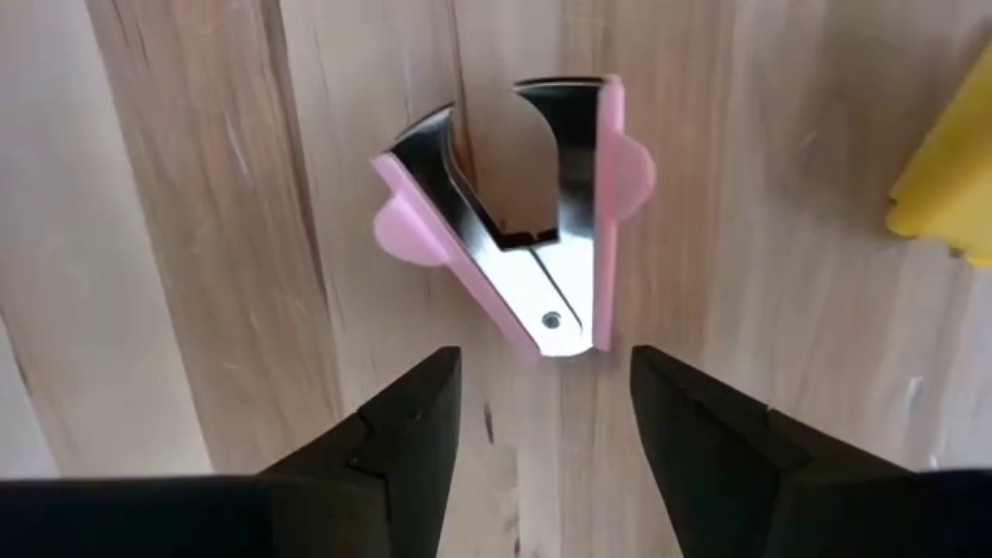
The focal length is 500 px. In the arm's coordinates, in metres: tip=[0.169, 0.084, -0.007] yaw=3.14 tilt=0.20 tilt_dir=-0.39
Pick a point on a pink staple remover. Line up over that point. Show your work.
Pink staple remover: pixel (560, 284)
Where the gripper would land: (558, 349)
Offset right in the image ~ 0.001 m
Offset up in the image ~ 0.020 m
Image right, in the arm's axes = (cos(yaw), sin(yaw)) = (cos(3.14), sin(3.14)) = (-1.000, 0.002)
Image up, in the arm's axes = (-sin(yaw), cos(yaw)) = (-0.002, -1.000)
Move = offset right * image right + offset up * image up = 0.001 * (-1.000, 0.002) + 0.020 * (-0.002, -1.000) = (-0.001, -0.020) m
Target = tip + move = (0.169, 0.084) + (-0.001, -0.020) = (0.168, 0.064) m
Length of the move = sqrt((-0.001)**2 + (-0.020)**2) = 0.02002 m
Lined up already (within 0.02 m)? 0.02002 >= 0.02, so no
